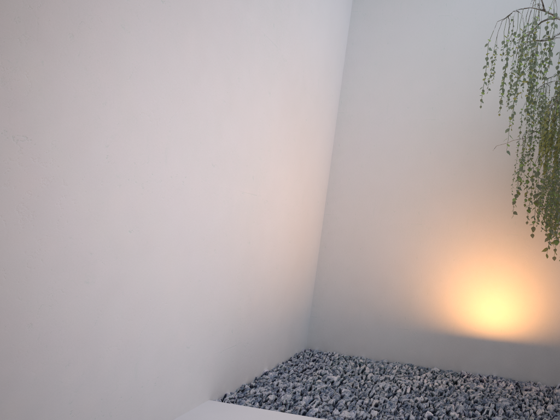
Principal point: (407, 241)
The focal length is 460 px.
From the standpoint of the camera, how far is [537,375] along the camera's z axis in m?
3.66

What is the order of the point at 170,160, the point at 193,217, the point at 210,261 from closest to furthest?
the point at 170,160, the point at 193,217, the point at 210,261

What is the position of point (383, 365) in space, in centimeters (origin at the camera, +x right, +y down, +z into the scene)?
(-19, 100, 370)

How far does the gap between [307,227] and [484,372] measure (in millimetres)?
1844

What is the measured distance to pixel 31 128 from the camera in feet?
4.27

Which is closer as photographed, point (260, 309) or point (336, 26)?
point (260, 309)

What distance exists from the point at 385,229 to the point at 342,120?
3.33 feet

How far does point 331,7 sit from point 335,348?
106 inches

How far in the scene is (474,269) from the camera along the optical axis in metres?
3.75

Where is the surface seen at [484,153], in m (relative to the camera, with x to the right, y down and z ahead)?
(0.60, -0.71, 3.77)

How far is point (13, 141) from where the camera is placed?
1.26m

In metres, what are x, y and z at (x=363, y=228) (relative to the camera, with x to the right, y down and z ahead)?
(-0.39, -0.11, 3.88)

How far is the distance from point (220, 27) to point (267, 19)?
49cm

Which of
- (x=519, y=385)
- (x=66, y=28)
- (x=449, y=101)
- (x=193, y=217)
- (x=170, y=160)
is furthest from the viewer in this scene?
(x=449, y=101)

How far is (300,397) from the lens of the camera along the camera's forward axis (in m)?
2.73

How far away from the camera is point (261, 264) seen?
2.87m

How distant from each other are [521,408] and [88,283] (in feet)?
8.33

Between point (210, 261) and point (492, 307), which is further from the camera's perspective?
point (492, 307)

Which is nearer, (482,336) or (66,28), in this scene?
(66,28)

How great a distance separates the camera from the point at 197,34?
197 cm

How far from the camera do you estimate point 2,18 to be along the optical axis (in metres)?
1.19

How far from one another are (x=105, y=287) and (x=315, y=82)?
7.23ft

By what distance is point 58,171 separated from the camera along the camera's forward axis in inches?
55.2
